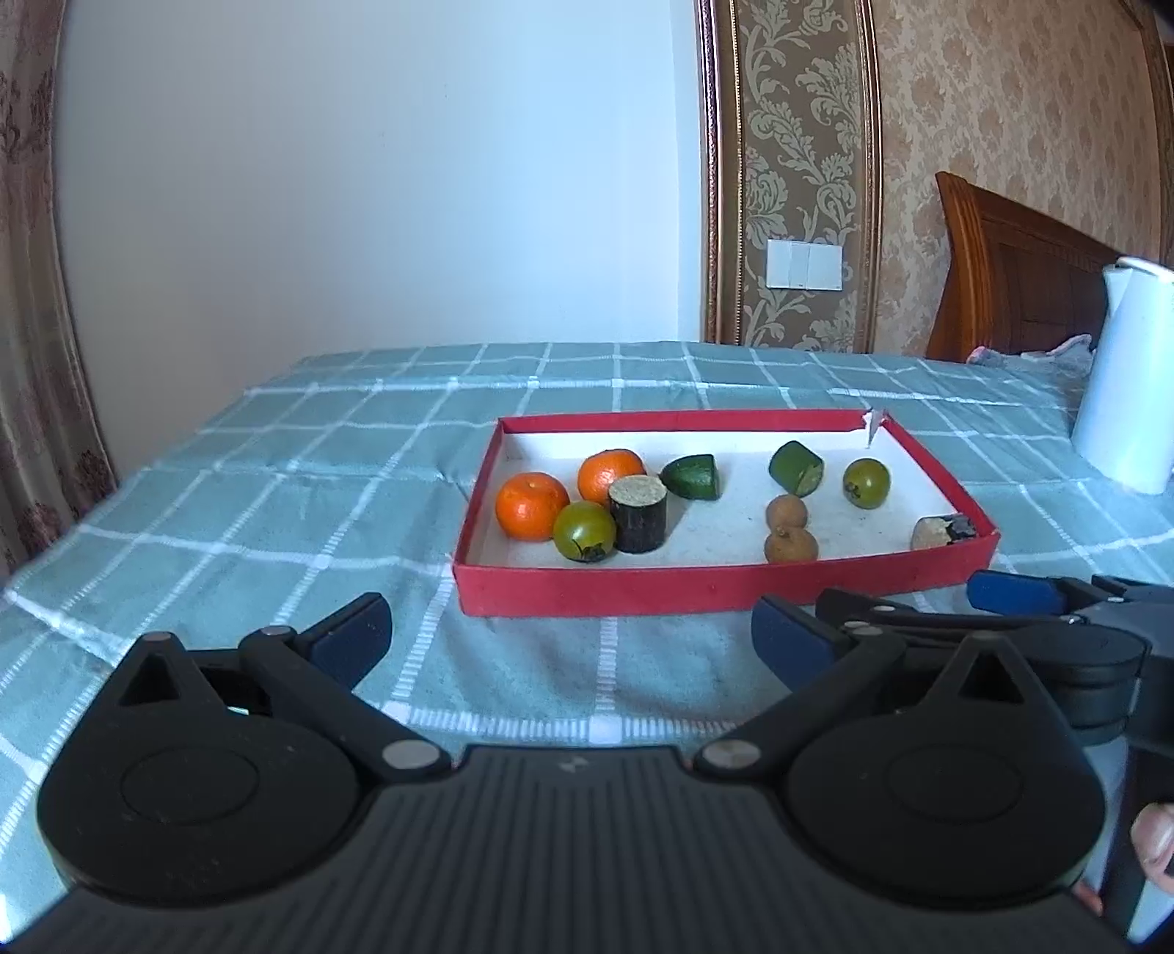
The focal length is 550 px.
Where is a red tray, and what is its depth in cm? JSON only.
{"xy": [711, 568], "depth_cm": 24.8}
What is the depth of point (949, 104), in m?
0.849
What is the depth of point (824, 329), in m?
0.973
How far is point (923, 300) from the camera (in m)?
1.051
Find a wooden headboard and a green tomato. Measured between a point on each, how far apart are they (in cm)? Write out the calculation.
Wooden headboard: at (1025, 286), depth ≈ 97.0 cm
Green tomato: at (585, 528), depth ≈ 29.4 cm
Gap across the image ≈ 123.4 cm
Depth gap = 97.0 - 29.4 = 67.6 cm
Straight-line distance = sqrt(gap across the image^2 + depth gap^2) = sqrt(123.4^2 + 67.6^2) = 140.7 cm
